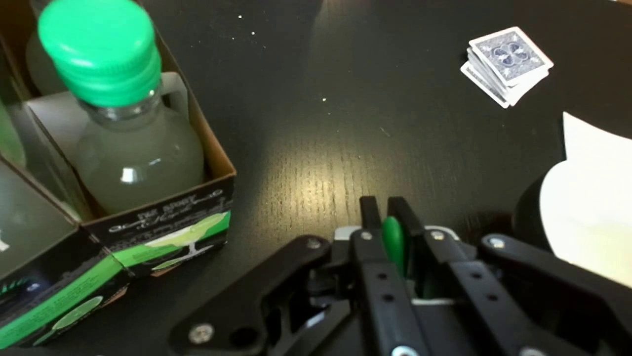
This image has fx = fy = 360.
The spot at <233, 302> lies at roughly 9.4 centimetres from the camera.
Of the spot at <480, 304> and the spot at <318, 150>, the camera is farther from the spot at <318, 150>.
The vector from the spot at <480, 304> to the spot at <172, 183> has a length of 11.6 centimetres.
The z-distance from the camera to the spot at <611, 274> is 25.6 centimetres.
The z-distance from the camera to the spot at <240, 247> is 24.9 centimetres.
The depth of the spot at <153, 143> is 13.1 centimetres.
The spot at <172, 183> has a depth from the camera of 14.4 centimetres.
